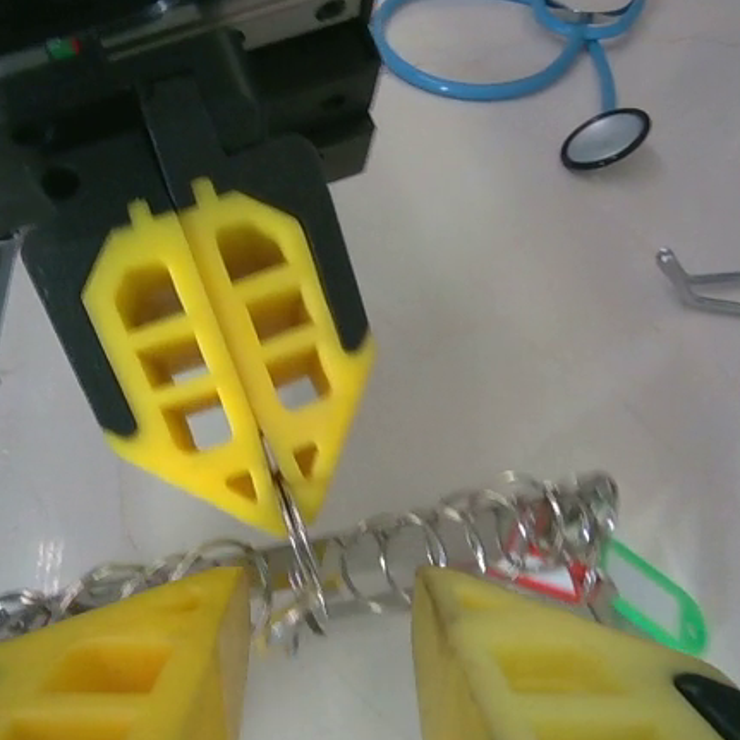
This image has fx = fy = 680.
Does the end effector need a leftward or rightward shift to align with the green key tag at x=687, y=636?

right

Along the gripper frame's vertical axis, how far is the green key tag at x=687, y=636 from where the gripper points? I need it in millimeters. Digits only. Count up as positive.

-100

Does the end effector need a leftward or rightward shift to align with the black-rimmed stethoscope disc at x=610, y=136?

right

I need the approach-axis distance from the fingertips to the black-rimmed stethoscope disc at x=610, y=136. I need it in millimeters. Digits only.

299

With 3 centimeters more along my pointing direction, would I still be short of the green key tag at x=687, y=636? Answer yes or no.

Yes

